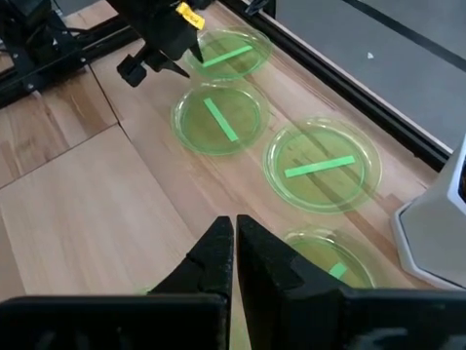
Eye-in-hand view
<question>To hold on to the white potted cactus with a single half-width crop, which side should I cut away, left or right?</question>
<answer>left</answer>
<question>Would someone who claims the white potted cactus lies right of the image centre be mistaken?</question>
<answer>no</answer>
